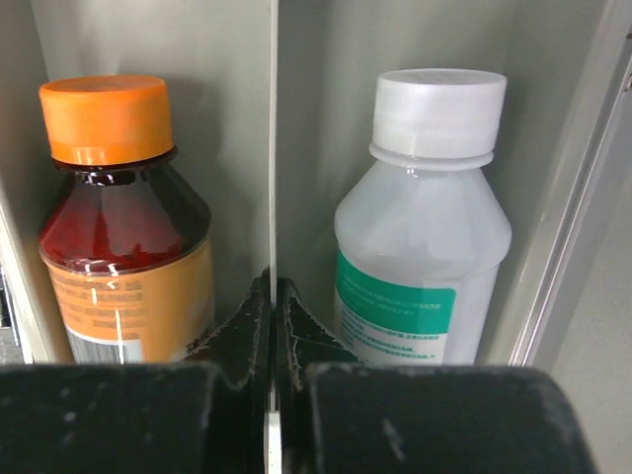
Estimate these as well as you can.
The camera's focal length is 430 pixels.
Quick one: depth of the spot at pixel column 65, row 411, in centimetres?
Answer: about 3.0 centimetres
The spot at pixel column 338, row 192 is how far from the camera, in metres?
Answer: about 0.161 metres
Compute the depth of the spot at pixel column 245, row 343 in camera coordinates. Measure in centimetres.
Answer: about 8.7 centimetres
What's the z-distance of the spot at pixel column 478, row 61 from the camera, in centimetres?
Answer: about 15.2 centimetres
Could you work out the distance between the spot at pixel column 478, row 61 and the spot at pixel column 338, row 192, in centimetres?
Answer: about 6.5 centimetres
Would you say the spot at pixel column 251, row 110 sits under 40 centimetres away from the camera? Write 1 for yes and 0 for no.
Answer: 1
